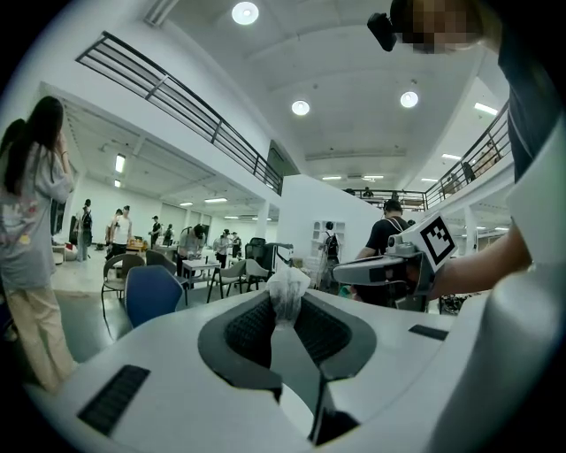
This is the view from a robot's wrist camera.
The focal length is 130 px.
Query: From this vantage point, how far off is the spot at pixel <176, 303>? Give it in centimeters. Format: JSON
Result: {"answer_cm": 84.0}
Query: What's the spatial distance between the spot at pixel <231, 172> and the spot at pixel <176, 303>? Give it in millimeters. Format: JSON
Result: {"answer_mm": 3013}
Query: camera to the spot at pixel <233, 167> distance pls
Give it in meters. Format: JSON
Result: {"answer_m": 3.140}
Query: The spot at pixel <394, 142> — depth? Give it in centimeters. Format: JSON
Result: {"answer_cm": 535.8}
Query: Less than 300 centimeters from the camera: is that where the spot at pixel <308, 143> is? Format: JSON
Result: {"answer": false}
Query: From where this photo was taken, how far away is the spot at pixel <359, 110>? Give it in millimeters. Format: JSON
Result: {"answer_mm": 4257}
